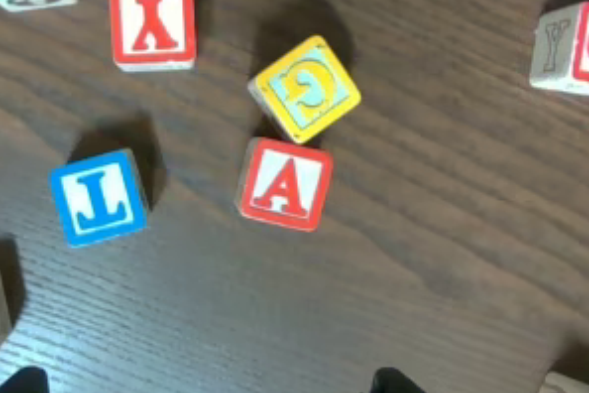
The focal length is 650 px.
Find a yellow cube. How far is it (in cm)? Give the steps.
Location: (302, 88)
Edges: (270, 116), (341, 66)
Apparent span = √((341 - 270)² + (116 - 66)²) = 87 px
Physical span ≈ 3.2 cm
Distance from the camera = focal length × physical span / apparent span = 650 × 3.2 / 87 = 23.9 cm
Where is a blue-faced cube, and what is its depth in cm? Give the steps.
Location: (100, 195)
Edges: (58, 210), (141, 186)
Apparent span = √((141 - 58)² + (210 - 186)²) = 86 px
Physical span ≈ 3.2 cm
Distance from the camera = focal length × physical span / apparent span = 650 × 3.2 / 86 = 24.2 cm
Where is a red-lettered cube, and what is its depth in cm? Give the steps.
Location: (151, 4)
Edges: (112, 26), (193, 23)
Apparent span = √((193 - 112)² + (26 - 23)²) = 81 px
Physical span ≈ 3.0 cm
Distance from the camera = focal length × physical span / apparent span = 650 × 3.0 / 81 = 24.1 cm
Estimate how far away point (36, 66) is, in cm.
26.5
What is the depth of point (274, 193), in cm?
24.1
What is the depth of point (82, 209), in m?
0.239
